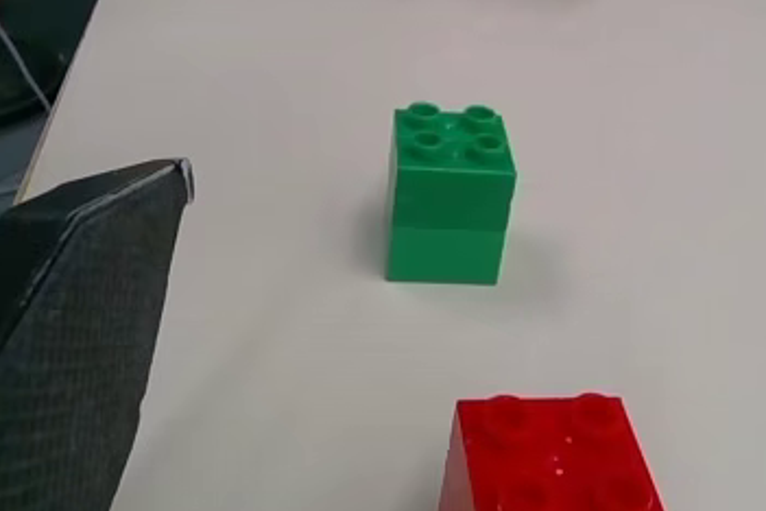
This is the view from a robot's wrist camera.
> Would you say the green cube @ (452,158) is wider than 3in?
nope
> What does the green cube @ (452,158) measure lengthwise? Use inches. A rough figure will do. Leave out the unit.
2
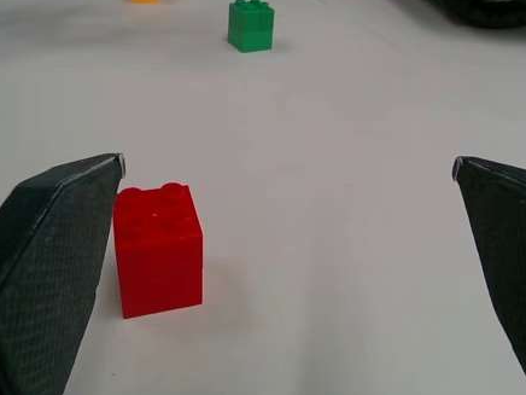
> Would you say the red cube @ (158,231) is wider than 3in?
nope
> What does the red cube @ (158,231) measure lengthwise? Use inches. A rough figure will do. Leave out the unit.
2
